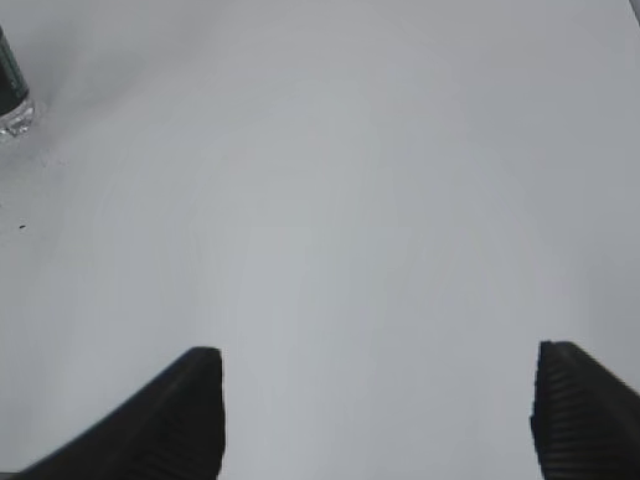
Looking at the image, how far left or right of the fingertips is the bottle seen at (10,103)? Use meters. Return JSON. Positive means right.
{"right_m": -0.264}
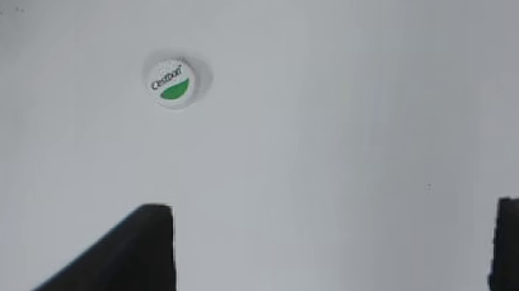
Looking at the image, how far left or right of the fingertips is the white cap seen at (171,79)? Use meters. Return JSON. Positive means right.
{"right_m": -0.100}
